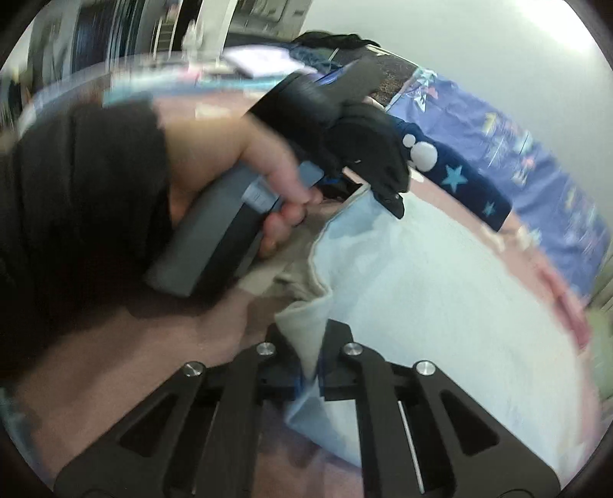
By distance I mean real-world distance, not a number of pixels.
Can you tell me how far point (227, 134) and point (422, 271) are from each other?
0.17m

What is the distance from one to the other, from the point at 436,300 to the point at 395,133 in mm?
126

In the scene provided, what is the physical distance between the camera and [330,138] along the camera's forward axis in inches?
4.73

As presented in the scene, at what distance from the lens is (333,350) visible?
8.5cm

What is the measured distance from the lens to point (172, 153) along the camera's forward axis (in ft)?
0.27

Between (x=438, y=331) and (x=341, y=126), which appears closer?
(x=341, y=126)

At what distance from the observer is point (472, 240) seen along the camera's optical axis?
0.830ft

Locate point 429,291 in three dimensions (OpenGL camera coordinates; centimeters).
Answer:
(9.5, -3.8, -16.4)

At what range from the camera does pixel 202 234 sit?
0.333 feet

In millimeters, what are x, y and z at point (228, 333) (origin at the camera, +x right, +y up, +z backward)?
(-40, -45, -108)

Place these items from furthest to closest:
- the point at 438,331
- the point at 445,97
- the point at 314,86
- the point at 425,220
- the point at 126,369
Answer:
the point at 445,97 → the point at 425,220 → the point at 438,331 → the point at 314,86 → the point at 126,369

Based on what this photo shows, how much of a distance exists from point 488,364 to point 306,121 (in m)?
0.22

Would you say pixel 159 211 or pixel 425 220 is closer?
pixel 159 211

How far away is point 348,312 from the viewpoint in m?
0.13

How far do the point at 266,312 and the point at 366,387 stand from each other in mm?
73

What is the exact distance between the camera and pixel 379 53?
921 millimetres

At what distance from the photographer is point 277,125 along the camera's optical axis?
0.383ft
